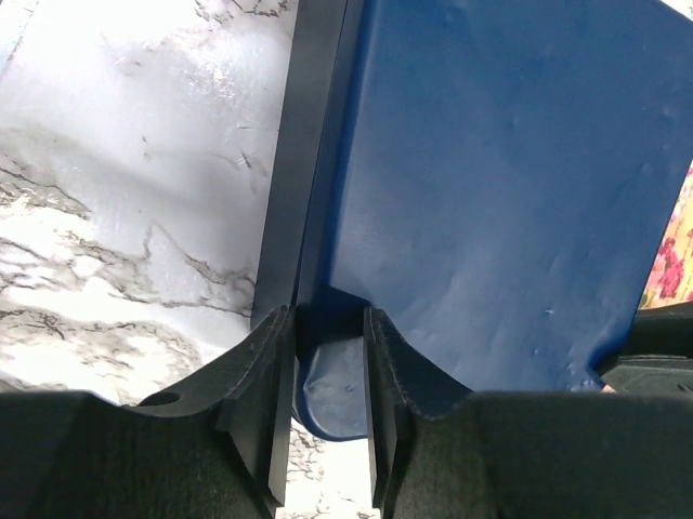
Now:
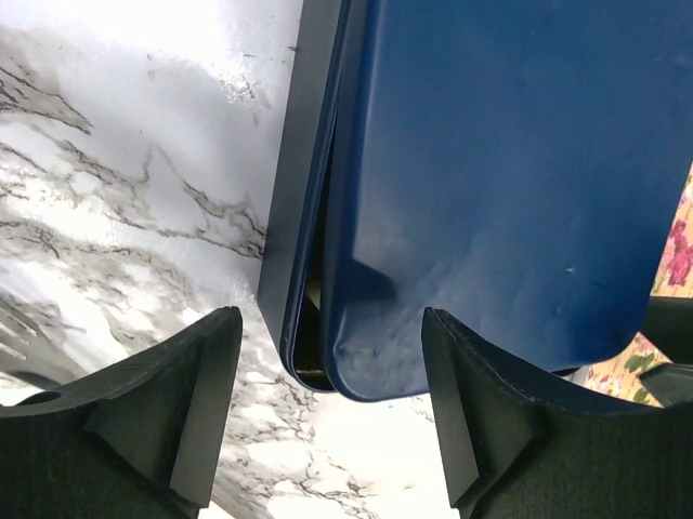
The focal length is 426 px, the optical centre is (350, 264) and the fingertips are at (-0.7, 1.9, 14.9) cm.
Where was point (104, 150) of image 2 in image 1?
[104, 233]
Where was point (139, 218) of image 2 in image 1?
[142, 294]
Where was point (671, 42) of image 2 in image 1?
[658, 94]
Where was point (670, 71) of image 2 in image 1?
[656, 121]
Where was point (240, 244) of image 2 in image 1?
[244, 307]
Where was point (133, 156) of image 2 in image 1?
[134, 235]
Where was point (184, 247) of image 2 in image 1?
[189, 315]
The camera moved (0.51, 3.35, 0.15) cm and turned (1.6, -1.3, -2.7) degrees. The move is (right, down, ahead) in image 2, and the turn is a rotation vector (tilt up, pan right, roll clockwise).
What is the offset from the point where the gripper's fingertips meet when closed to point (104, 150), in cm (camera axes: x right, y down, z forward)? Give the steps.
Same point in image 1: (104, 233)
Lens distortion: small
Corrected for the turn = (104, 233) rotated by (-1.6, 1.3, 2.7) degrees = (119, 234)
Disparity in y = 234 - 150 = 84 px
Pixels from centre = 234 - 264 = -30 px
Depth = (focal length * move down - pixels from centre * move ahead) / disparity = (426 * 3.35 - (-30) * 0.15) / 84 = (1427.1 - (-4.5)) / 84 = 1431.6 / 84 = 17.0 cm
Right of the camera = (x - centre x) * depth / focal length = (104 - 350) * 17.0 / 426 = -9.8 cm
Down from the camera = (y - centre y) * depth / focal length = (150 - 264) * 17.0 / 426 = -4.5 cm
From the fingertips = (right, down, depth) - fingertips = (-9.8, -4.5, 17.0) - (-0.7, 1.9, 14.9) = (-9.1, -6.4, 2.1) cm
Would closing now pinch that exact spot? no
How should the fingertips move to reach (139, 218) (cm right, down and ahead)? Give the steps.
Same point in image 1: (142, 294)
Lens distortion: small
Corrected for the turn = (142, 294) rotated by (-1.6, 1.3, 2.7) degrees = (152, 296)
Disparity in y = 296 - 218 = 78 px
Pixels from centre = 296 - 264 = 32 px
Depth = (focal length * move down - pixels from centre * move ahead) / disparity = (426 * 3.35 - 32 * 0.15) / 78 = (1427.1 - 4.8) / 78 = 1422.3 / 78 = 18.2 cm
Right of the camera = (x - centre x) * depth / focal length = (139 - 350) * 18.2 / 426 = -9.0 cm
Down from the camera = (y - centre y) * depth / focal length = (218 - 264) * 18.2 / 426 = -2.0 cm
From the fingertips = (right, down, depth) - fingertips = (-9.0, -2.0, 18.2) - (-0.7, 1.9, 14.9) = (-8.3, -3.9, 3.3) cm
Would closing now pinch that exact spot? no
